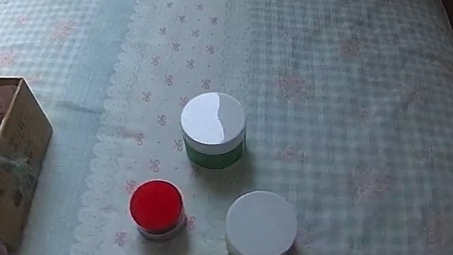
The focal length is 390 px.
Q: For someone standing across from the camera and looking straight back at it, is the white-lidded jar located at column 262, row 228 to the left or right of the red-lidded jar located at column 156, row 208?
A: left
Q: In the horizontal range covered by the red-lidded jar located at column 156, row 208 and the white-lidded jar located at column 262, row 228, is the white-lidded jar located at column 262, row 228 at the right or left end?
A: right
